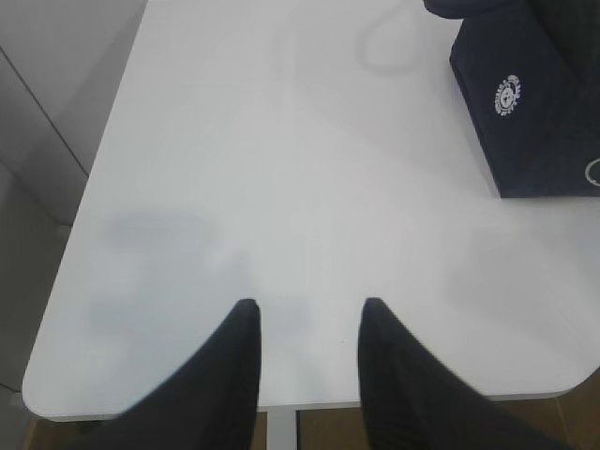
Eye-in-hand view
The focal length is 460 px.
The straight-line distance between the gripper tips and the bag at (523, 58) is 13.9 inches.
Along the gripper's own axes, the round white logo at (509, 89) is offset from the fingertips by 7.0 inches right, 1.1 inches up and 12.5 inches forward.
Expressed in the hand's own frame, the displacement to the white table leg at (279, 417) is 0.7 inches left, 7.5 inches down and 6.5 inches forward.
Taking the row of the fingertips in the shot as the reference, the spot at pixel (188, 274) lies above it.
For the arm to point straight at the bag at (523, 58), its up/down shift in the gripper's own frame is 2.2 inches up.
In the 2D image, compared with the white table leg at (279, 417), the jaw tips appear higher.
